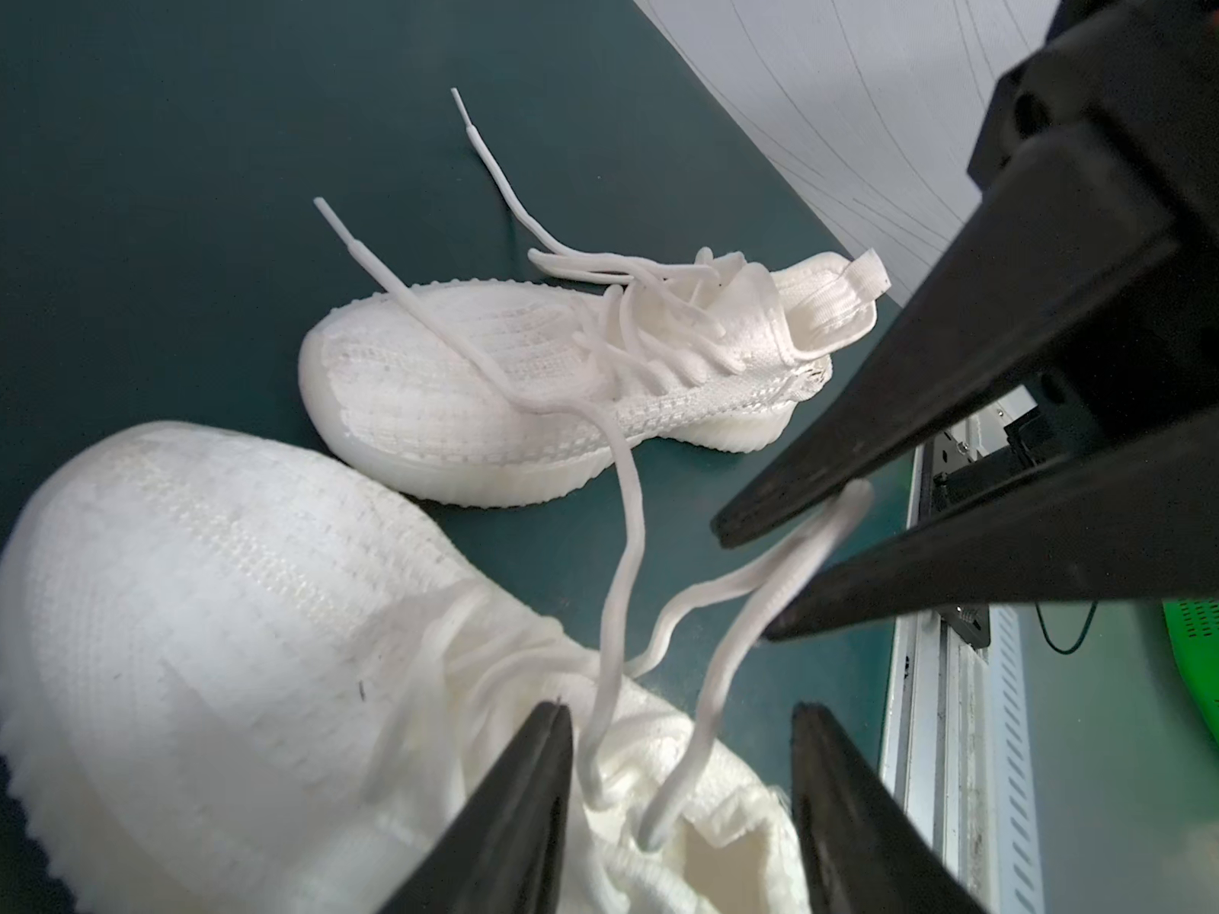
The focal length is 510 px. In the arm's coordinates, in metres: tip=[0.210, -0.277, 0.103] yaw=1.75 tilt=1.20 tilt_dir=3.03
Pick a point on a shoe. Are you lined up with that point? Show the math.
Shoe: at (702, 347)
Going straight down, the gripper lands at: (683, 732)
Offset right in the image: about 0.027 m
Offset up in the image: about 0.133 m
Image right, in the arm's axes = (cos(yaw), sin(yaw)) = (cos(1.75), sin(1.75)) = (-0.178, 0.984)
Image up, in the arm's axes = (-sin(yaw), cos(yaw)) = (-0.984, -0.178)
Move = offset right * image right + offset up * image up = 0.027 * (-0.178, 0.984) + 0.133 * (-0.984, -0.178) = (-0.136, 0.003) m
Target = tip + move = (0.210, -0.277) + (-0.136, 0.003) = (0.074, -0.274) m
Distance to move = sqrt((-0.136)^2 + 0.003^2) = 0.136 m
Lined up (within 0.02 m)? 0.136 >= 0.02, so no
